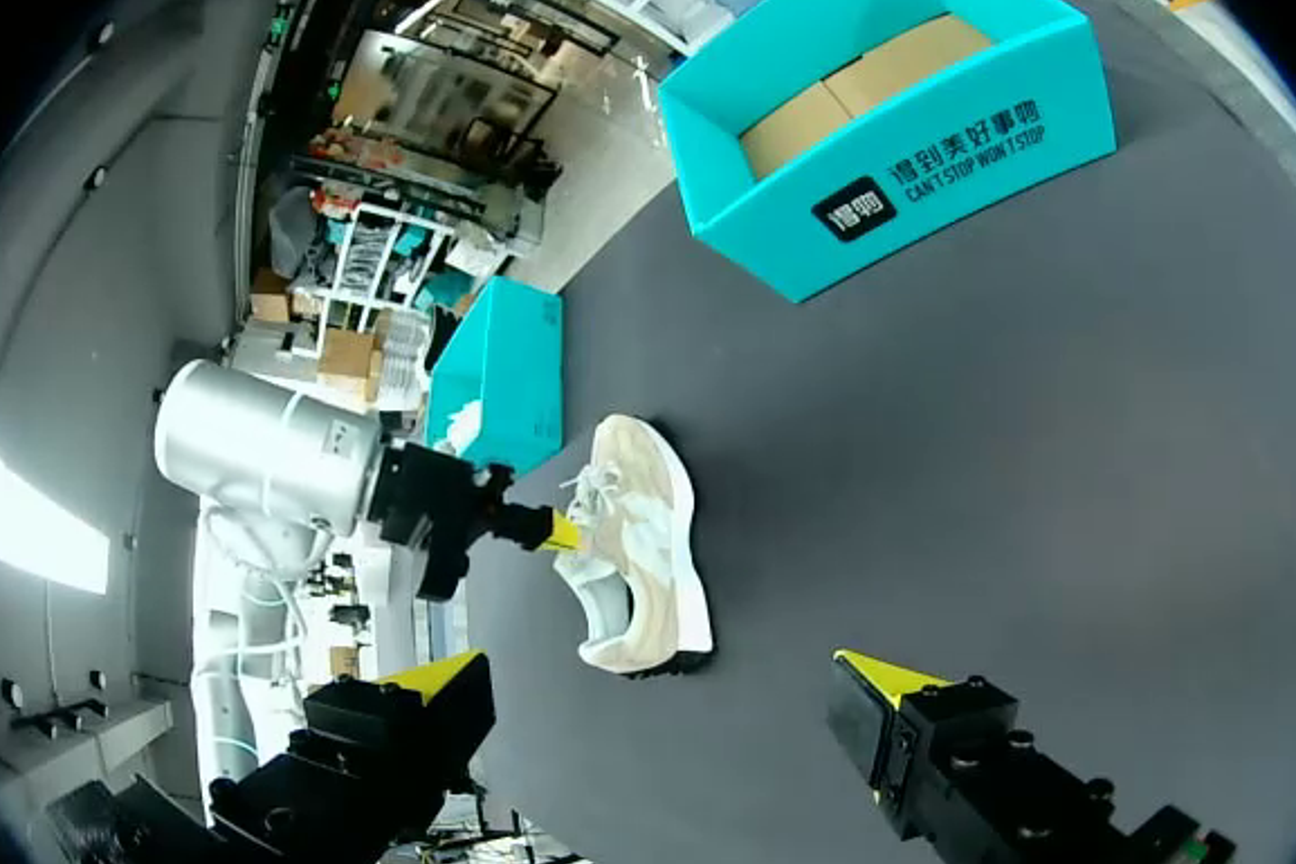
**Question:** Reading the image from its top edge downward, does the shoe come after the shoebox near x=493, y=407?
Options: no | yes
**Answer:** yes

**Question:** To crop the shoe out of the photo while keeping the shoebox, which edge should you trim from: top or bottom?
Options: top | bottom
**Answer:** bottom

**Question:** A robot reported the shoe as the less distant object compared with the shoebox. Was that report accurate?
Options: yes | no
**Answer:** yes

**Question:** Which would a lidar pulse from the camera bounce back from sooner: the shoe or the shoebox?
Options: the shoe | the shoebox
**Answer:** the shoe

